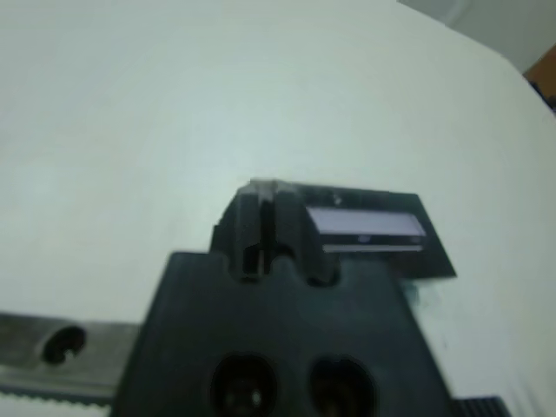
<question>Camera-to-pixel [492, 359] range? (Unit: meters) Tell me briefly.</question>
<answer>0.154 metres.</answer>
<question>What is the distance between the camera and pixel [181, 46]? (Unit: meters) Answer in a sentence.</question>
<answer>It's 0.197 metres away.</answer>
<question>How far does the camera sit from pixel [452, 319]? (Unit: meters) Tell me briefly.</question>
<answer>0.158 metres.</answer>
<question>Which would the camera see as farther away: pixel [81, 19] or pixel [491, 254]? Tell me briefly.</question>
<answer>Pixel [491, 254].</answer>
